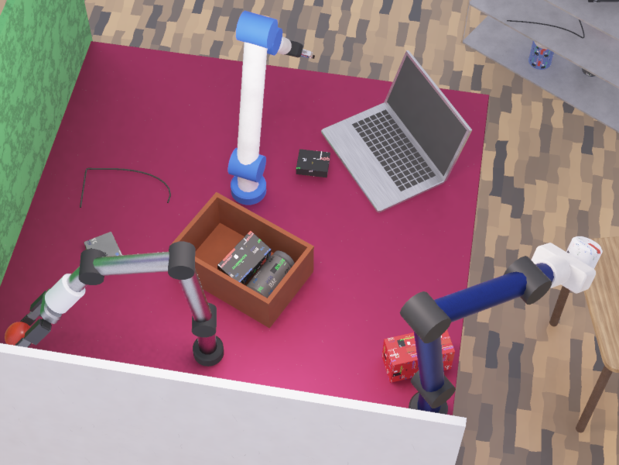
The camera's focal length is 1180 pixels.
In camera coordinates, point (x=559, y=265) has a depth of 2.6 meters.
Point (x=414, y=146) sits 3.3 meters from the camera.
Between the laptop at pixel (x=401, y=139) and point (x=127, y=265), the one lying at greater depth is the laptop at pixel (x=401, y=139).
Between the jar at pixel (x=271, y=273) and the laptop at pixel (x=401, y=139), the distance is 0.6 meters.
